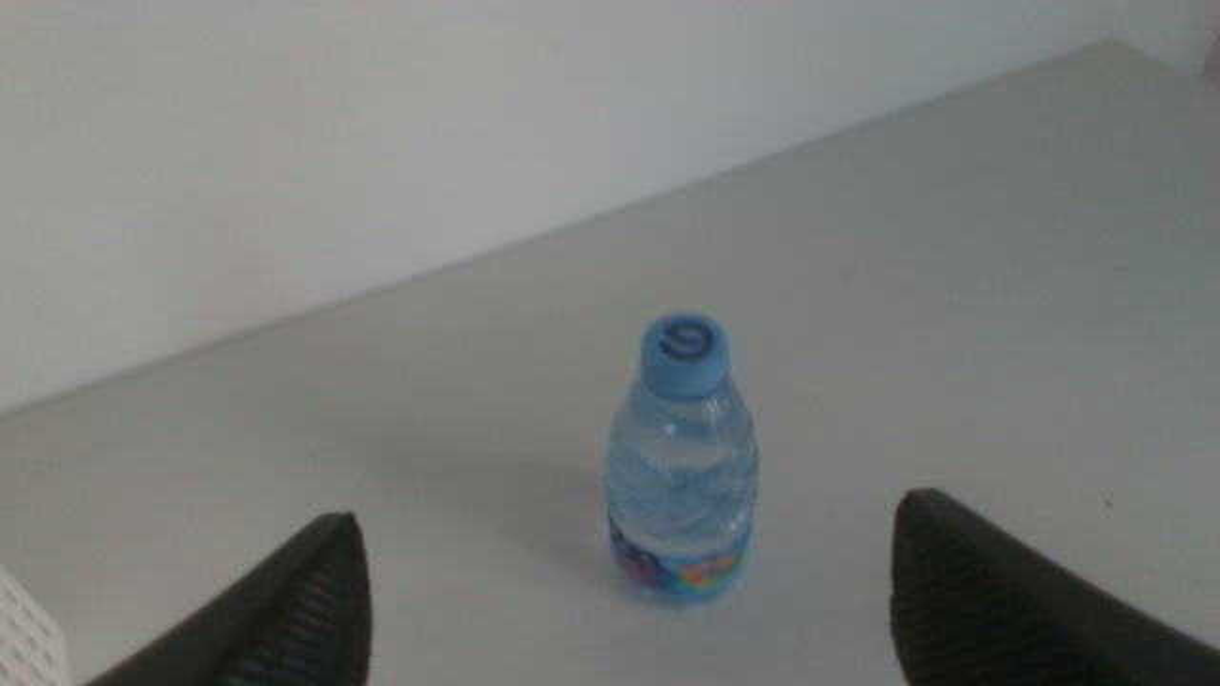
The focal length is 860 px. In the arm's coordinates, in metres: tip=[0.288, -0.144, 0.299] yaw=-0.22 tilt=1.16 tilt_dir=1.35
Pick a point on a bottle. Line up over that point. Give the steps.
Bottle: pixel (681, 467)
Going straight down, the gripper lands: below the picture
Offset right in the picture: about 0.021 m
Offset up in the picture: about 0.132 m
Picture right, in the arm's axes = (cos(yaw), sin(yaw)) = (cos(-0.22), sin(-0.22)) = (0.976, -0.218)
Picture up, in the arm's axes = (-sin(yaw), cos(yaw)) = (0.218, 0.976)
Move = offset right * picture right + offset up * picture up = 0.021 * (0.976, -0.218) + 0.132 * (0.218, 0.976) = (0.049, 0.124) m
Target = tip + move = (0.288, -0.144) + (0.049, 0.124) = (0.337, -0.020) m
Distance to move = sqrt(0.049^2 + 0.124^2) = 0.133 m
Lined up before moving (within 0.02 m)? 0.133 >= 0.02, so no
